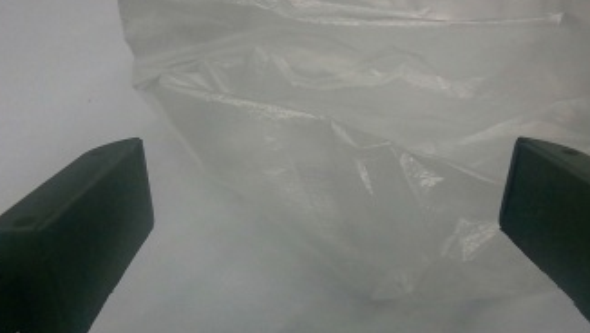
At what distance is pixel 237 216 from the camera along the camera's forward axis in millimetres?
153

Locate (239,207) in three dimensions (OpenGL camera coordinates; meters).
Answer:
(-0.022, -0.016, -0.156)

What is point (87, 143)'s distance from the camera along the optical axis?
191 mm

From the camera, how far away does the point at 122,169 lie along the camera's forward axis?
0.281 feet

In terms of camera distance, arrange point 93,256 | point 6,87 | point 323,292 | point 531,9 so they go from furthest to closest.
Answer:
1. point 6,87
2. point 323,292
3. point 531,9
4. point 93,256

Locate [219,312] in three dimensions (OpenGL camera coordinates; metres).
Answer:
(-0.024, -0.047, -0.127)

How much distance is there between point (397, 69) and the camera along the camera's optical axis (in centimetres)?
11.7

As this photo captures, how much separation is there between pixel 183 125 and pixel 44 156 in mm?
95

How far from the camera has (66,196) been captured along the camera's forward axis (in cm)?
7.0

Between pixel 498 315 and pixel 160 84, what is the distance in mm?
133

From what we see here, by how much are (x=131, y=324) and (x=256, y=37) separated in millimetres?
101

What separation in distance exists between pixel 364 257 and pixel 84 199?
0.081 m

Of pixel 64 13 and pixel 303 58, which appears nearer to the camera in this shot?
pixel 303 58

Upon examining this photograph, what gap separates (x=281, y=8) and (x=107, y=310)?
0.112 m

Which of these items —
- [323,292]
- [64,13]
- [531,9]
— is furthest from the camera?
[64,13]

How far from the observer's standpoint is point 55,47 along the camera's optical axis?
0.860 feet

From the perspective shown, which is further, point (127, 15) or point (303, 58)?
point (127, 15)

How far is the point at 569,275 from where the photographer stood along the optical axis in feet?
0.237

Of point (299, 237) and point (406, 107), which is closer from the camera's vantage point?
point (406, 107)

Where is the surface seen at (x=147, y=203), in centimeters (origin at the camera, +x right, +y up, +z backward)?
(-3.6, -0.9, -9.7)

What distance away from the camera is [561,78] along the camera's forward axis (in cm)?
11.6

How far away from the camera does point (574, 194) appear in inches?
2.73

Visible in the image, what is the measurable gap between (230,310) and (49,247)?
0.074 metres
